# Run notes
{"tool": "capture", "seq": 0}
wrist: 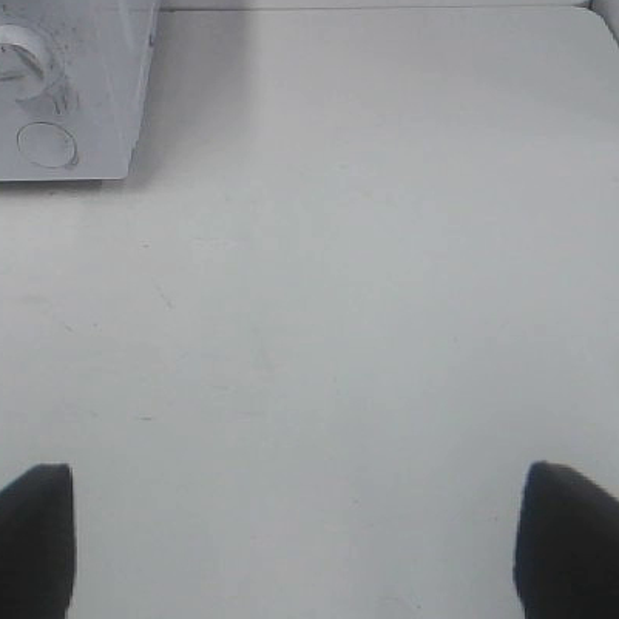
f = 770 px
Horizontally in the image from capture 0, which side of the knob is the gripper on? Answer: Right.
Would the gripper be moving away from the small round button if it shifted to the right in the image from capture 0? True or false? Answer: True.
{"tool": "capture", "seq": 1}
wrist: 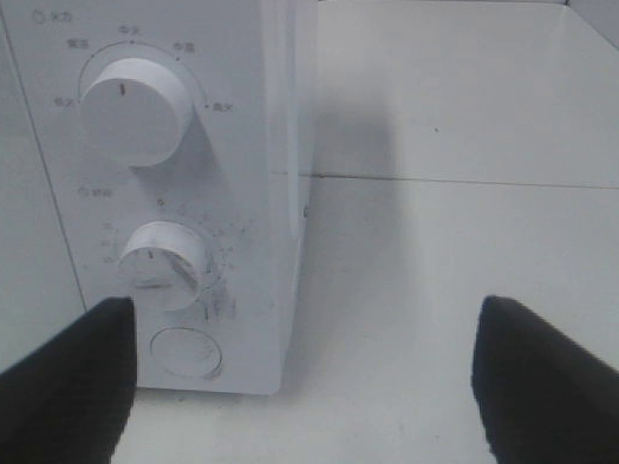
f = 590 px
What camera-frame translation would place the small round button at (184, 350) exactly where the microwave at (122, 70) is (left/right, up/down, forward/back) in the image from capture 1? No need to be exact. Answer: 0 inches left, 5 inches up and 3 inches back.
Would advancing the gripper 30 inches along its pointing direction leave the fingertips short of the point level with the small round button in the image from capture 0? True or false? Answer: False.
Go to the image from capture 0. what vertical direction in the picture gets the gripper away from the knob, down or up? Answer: Down.
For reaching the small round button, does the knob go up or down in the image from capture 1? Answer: Down.
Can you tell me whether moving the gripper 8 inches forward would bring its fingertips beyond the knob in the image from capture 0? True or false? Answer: False.
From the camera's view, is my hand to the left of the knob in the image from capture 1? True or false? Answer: False.
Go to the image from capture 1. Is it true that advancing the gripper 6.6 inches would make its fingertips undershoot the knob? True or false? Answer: False.
